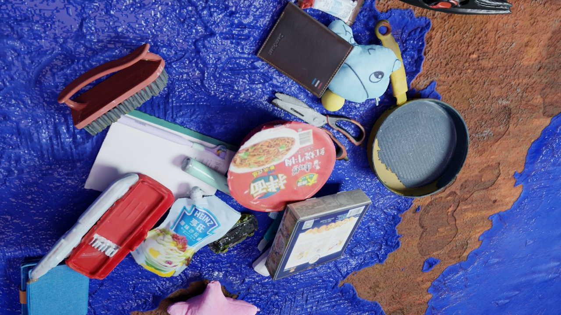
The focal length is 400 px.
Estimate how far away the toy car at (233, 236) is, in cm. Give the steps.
Edge pixels: (215, 253), (255, 217)
Actual size ~ 10.4 cm
Size in the image = sqrt((255 - 215)**2 + (253 - 217)**2) = 54 px
Distance = focal length * actual size / size in the image = 400 * 10.4 / 54 = 77.0 cm
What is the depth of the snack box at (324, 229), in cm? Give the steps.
Edge pixels: (272, 278), (369, 199)
Actual size ~ 25.0 cm
Size in the image = sqrt((369 - 272)**2 + (278 - 199)**2) = 125 px
Distance = focal length * actual size / size in the image = 400 * 25.0 / 125 = 80.0 cm
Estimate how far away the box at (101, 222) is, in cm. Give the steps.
Edge pixels: (132, 173), (29, 283)
Actual size ~ 23.6 cm
Size in the image = sqrt((132 - 29)**2 + (283 - 173)**2) = 151 px
Distance = focal length * actual size / size in the image = 400 * 23.6 / 151 = 62.5 cm
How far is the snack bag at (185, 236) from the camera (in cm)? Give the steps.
Edge pixels: (219, 198), (147, 269)
Actual size ~ 18.0 cm
Size in the image = sqrt((219 - 147)**2 + (269 - 198)**2) = 101 px
Distance = focal length * actual size / size in the image = 400 * 18.0 / 101 = 71.3 cm
